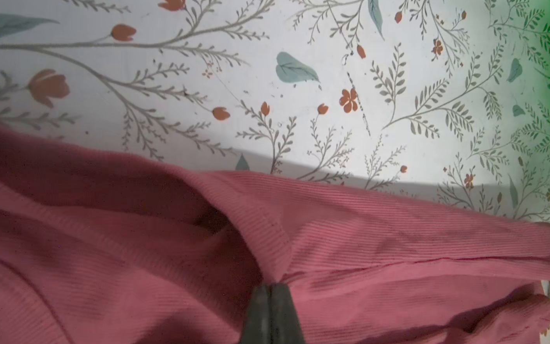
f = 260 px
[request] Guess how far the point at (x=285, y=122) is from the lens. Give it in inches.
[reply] 6.2
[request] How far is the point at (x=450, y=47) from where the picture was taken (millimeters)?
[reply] 208
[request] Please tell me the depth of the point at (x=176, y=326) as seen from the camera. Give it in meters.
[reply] 0.137
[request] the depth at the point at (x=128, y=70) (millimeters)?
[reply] 128
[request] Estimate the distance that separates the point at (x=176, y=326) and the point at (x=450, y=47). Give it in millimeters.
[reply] 267
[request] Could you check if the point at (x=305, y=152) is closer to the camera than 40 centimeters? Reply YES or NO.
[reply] YES
